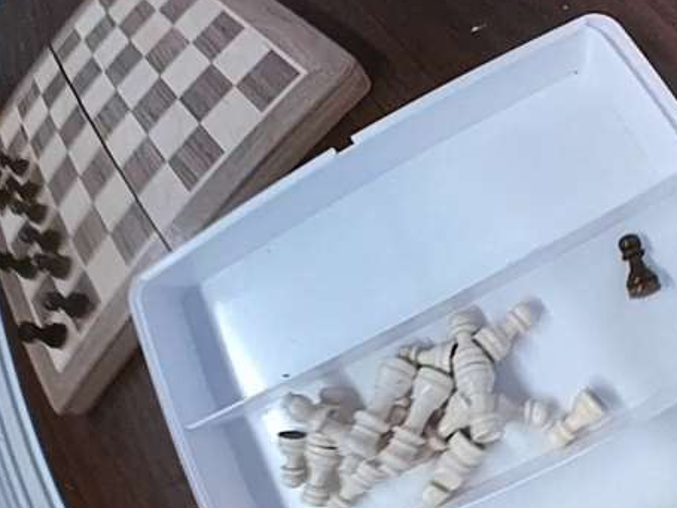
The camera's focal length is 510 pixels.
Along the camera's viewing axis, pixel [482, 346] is 20.5 cm out.
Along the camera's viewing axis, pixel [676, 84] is 21.0 cm out.
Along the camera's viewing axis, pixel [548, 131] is 22.7 cm out.
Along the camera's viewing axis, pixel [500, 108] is 23.5 cm out.
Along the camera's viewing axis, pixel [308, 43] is 26.8 cm out.
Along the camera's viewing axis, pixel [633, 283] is 19.3 cm out.
